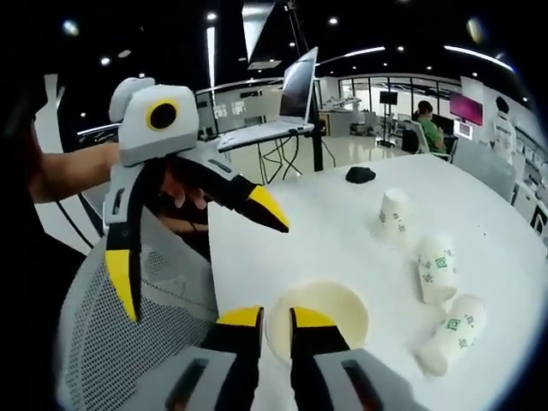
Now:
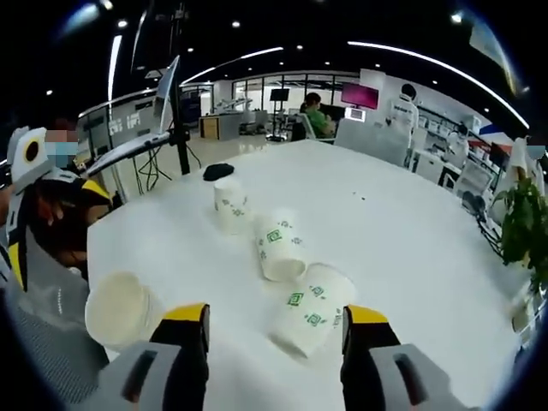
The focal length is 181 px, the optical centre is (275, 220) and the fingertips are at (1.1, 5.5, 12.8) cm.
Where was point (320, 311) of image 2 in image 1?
[467, 337]
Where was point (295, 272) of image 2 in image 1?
[444, 298]
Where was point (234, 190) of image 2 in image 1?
[404, 205]
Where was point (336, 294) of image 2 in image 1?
[478, 324]
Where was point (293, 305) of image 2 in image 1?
[452, 329]
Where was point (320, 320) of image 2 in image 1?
[465, 344]
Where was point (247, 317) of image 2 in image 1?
[401, 334]
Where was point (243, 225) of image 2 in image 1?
[402, 241]
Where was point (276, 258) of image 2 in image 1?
[441, 284]
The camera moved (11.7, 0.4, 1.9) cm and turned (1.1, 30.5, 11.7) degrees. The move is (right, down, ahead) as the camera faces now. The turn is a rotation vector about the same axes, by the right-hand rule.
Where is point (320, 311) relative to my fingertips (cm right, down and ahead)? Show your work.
Match in image 1: (467, 337)
Lens distortion: too large to triangulate
Depth ≈ 14.3 cm
Right of the camera ≈ 4.1 cm
Down from the camera ≈ 8.1 cm
From the fingertips = (right, down, depth) − fingertips = (4.1, 8.1, 14.3) − (1.1, 5.5, 12.8) = (3.0, 2.6, 1.5) cm
Is that point where the fingertips would close? no
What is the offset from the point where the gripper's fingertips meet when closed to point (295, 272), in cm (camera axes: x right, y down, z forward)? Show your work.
Match in image 1: (444, 298)
Lens distortion: too large to triangulate
Depth ≈ 22.8 cm
Right of the camera ≈ 2.7 cm
Down from the camera ≈ 6.8 cm
From the fingertips = (right, down, depth) − fingertips = (2.7, 6.8, 22.8) − (1.1, 5.5, 12.8) = (1.6, 1.3, 10.0) cm
Is that point where the fingertips would close? no
